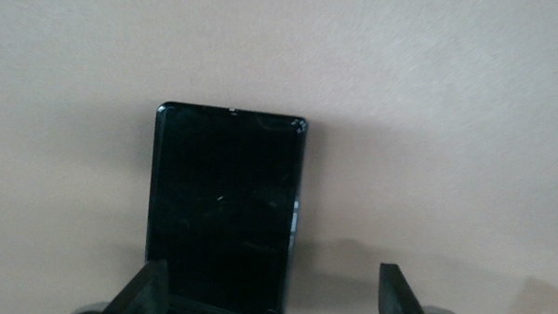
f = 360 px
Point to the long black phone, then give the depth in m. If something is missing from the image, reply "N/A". <225, 223>, 0.163 m
